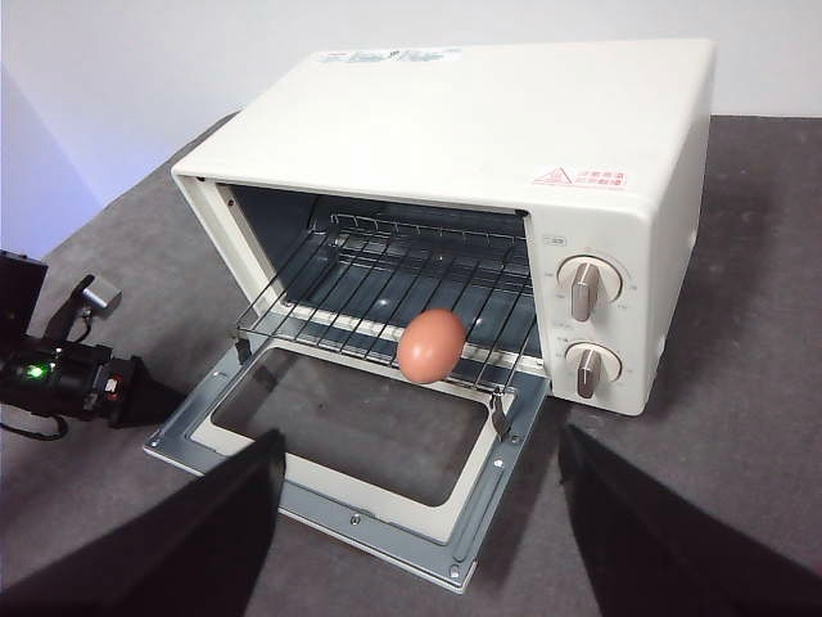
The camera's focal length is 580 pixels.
The remaining forward travel before the fingers are even with the toaster oven seen at (514, 116) is 305 millimeters.
In the plane perpendicular to the gripper's axis, the tool must move to align with the toaster oven seen at (514, 116) by 62 millimeters to the right and 50 millimeters up.
For the tool tip to get to the red warning label seen at (588, 178), move it 92 millimeters to the right, 22 millimeters up and 220 millimeters forward.
